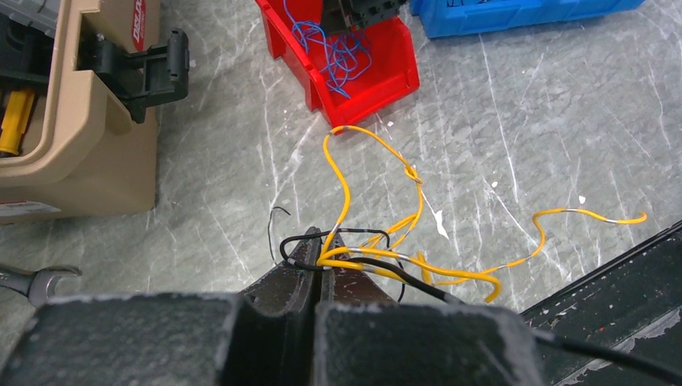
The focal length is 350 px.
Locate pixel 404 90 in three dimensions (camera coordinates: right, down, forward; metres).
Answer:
(0.075, -0.121, 0.400)

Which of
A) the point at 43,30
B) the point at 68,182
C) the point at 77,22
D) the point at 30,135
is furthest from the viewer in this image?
the point at 30,135

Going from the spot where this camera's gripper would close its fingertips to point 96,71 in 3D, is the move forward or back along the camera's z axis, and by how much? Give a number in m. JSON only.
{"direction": "forward", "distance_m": 0.094}

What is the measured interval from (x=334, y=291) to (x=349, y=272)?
0.01 meters

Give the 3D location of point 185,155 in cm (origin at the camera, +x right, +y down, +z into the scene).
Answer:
(-17.7, -4.5, 39.5)

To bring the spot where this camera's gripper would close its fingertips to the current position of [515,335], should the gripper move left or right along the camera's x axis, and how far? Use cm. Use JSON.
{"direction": "right", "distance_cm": 2.2}

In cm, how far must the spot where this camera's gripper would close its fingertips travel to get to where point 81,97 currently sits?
18.9

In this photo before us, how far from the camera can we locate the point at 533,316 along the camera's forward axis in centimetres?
36.3

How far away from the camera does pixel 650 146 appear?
43.5cm

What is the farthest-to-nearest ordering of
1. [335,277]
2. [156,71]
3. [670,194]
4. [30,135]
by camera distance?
[670,194] → [30,135] → [156,71] → [335,277]

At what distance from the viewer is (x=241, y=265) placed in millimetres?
362

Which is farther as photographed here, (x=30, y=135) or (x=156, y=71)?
(x=30, y=135)

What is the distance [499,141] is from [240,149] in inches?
12.29

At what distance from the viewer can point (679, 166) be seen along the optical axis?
0.43 metres

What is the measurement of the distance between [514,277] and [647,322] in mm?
146

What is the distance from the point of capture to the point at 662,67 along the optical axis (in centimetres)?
47.5

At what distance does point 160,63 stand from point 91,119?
8.4 centimetres

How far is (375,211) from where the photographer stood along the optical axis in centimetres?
38.8

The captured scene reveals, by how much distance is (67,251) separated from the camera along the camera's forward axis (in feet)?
1.17

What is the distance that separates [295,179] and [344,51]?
18.4cm

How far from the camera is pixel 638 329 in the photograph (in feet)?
1.19

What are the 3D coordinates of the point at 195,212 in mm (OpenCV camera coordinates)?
(-157, 19, 376)

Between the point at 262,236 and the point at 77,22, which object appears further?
the point at 262,236

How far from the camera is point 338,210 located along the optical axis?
0.39 metres

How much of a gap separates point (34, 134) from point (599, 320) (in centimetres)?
64.9

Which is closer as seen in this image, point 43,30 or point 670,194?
point 43,30

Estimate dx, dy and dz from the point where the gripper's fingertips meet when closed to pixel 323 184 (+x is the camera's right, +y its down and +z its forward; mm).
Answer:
(-12, -30, 245)
